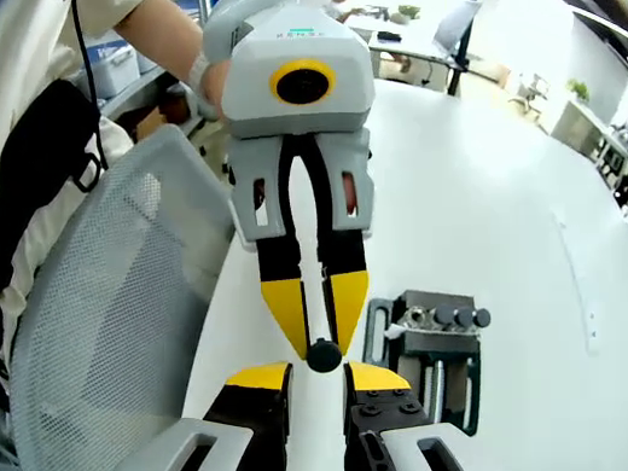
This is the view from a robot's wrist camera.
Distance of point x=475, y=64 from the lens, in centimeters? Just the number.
309.2

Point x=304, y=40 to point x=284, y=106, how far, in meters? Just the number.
0.036

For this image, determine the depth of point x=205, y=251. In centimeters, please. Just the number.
31.7

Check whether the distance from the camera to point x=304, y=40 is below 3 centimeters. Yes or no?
no

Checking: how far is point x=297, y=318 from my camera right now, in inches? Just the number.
5.0

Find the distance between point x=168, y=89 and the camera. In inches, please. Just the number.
61.0

